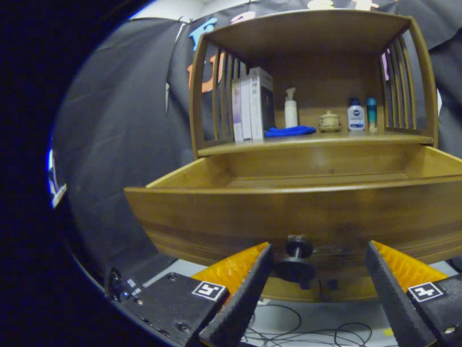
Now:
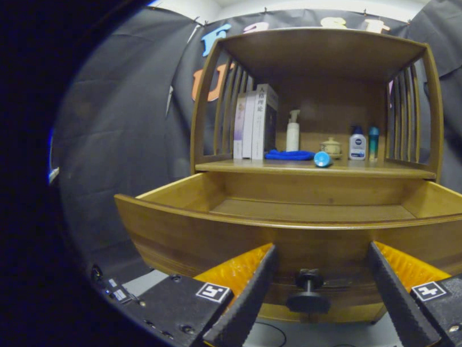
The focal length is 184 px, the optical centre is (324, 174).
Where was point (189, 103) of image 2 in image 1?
[186, 96]
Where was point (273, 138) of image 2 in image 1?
[272, 118]
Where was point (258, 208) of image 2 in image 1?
[262, 185]
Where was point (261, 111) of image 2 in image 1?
[256, 93]
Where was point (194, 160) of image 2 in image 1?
[196, 147]
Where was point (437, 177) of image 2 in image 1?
[435, 142]
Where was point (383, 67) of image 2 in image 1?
[373, 41]
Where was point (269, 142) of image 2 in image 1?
[268, 122]
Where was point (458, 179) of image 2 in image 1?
out of view
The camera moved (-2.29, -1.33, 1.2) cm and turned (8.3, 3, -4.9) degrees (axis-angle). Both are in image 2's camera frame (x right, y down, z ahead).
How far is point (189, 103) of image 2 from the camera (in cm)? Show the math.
In image 1: (186, 96)
Lens distortion: too large to triangulate
Depth ≈ 83.3 cm
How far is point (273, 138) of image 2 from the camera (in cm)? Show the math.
In image 1: (272, 118)
Lens distortion: too large to triangulate
Depth ≈ 63.3 cm
